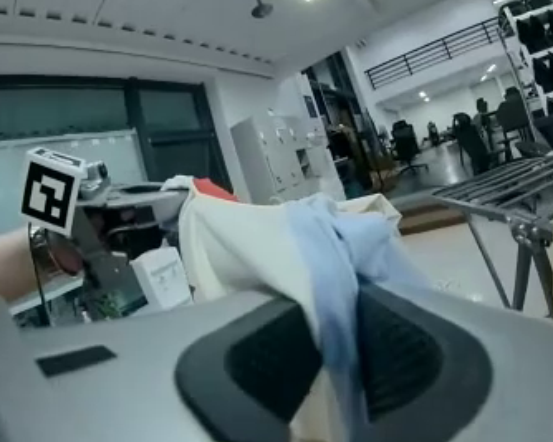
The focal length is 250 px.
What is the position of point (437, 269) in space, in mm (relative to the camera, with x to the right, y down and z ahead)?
(1294, 468, 1831)

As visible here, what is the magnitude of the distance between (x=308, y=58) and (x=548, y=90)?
323.6 centimetres

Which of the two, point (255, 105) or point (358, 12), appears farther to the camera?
point (255, 105)

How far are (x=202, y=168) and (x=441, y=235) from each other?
297.4cm

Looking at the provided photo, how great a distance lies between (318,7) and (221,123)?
1.929 meters

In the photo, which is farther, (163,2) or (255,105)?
(255,105)

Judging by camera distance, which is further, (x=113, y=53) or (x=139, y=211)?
(x=113, y=53)

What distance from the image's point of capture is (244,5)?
2011 mm

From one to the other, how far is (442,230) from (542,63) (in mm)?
2077

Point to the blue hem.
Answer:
[333,350]

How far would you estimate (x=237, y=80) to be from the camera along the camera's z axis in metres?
3.200

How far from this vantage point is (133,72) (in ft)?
7.813

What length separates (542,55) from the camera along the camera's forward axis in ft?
3.682

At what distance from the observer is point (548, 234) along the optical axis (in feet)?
0.757

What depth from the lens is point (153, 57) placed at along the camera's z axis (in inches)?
88.79

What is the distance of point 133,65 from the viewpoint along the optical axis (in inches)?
88.81

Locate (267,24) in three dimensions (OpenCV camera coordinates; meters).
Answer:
(-0.230, -2.325, 2.427)

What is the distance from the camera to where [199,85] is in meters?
3.146
